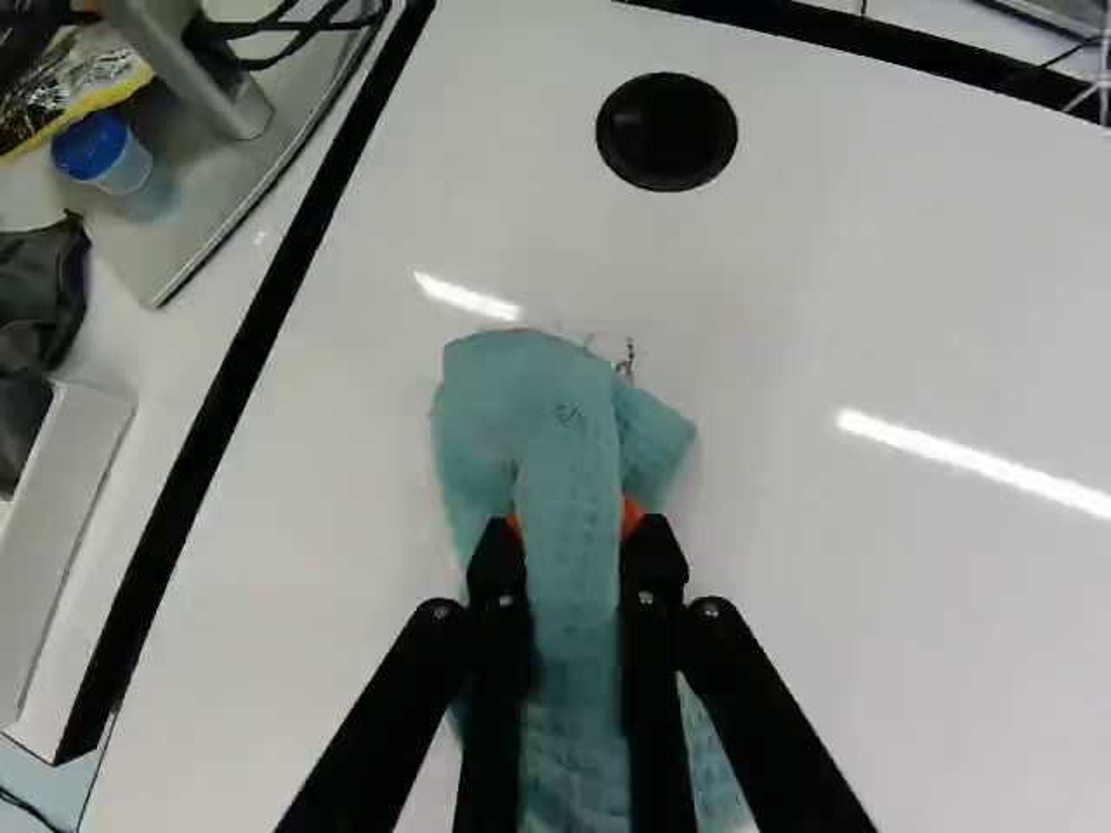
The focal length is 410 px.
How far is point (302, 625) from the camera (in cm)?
21.6
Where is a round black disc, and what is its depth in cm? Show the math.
Location: (667, 131)
Opposite edges: (596, 131), (736, 131)
Apparent size = 736 - 596 = 140 px
Real size ~ 8.9 cm
Depth = focal length * real size / apparent size = 410 * 8.9 / 140 = 26.1 cm
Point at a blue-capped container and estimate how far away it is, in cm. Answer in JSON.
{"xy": [106, 151], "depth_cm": 29.0}
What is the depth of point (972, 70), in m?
0.259
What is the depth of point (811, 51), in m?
0.267
